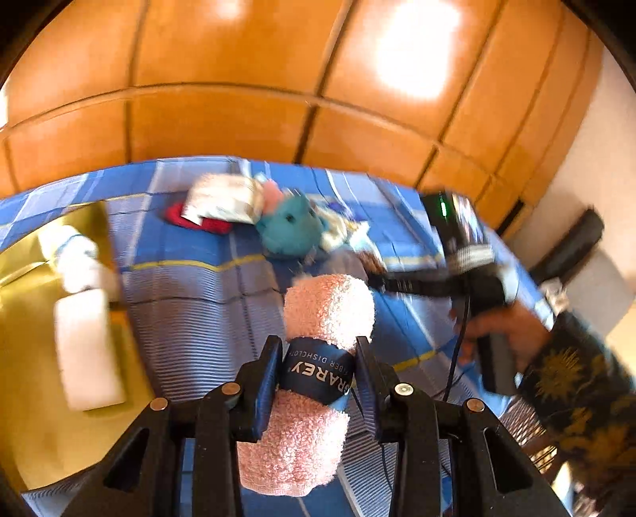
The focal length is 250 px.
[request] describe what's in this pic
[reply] A black gripper has a rolled pink cloth with a navy band between its jaws, over a blue checked cloth with a gold tray of white items on the left, a small pile of mixed items at the back, and a person's hand holding a black device on the right.
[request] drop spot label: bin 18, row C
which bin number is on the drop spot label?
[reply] bin 18
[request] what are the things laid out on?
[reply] They're on a blue checked cloth.
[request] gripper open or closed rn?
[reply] It's partly open, with its jaws around a rolled cloth.
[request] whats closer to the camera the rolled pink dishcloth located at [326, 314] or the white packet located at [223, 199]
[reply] rolled pink dishcloth
